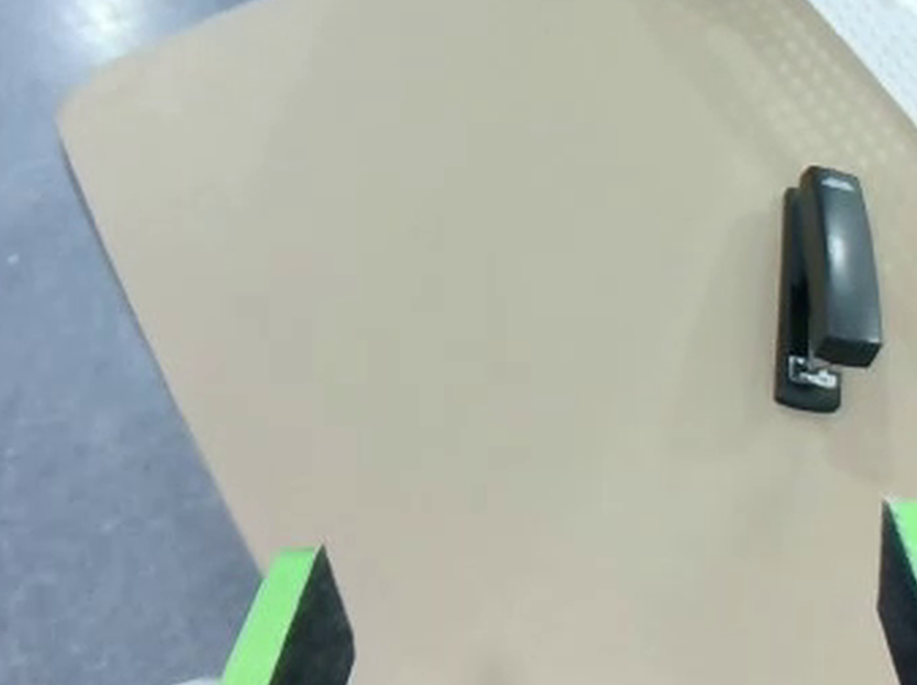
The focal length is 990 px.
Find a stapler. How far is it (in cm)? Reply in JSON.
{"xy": [831, 286], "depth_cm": 42.7}
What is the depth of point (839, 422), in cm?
45.8
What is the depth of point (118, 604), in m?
1.176
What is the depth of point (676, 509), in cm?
42.9
